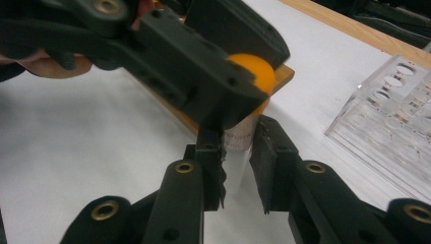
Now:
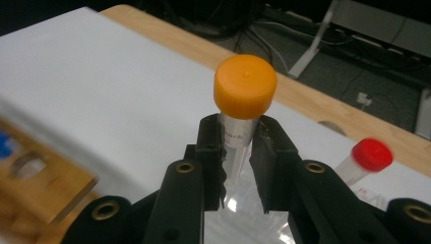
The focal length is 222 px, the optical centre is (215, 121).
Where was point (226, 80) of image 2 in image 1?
moved
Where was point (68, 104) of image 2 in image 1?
hidden
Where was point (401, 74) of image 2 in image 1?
out of view
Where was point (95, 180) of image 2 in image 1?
[293, 73]
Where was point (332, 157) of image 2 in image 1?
out of view
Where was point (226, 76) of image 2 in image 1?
moved
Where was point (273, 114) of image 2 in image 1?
[419, 81]
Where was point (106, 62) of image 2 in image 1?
hidden
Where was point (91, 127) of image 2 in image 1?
hidden
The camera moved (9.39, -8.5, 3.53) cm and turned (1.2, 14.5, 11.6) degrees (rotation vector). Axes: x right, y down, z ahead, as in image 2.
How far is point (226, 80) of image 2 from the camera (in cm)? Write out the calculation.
Match in image 1: it moved, so can't triangulate
Estimated depth ≈ 5.9 cm
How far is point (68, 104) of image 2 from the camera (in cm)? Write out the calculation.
Match in image 1: hidden, so can't triangulate
Estimated depth ≈ 30.5 cm
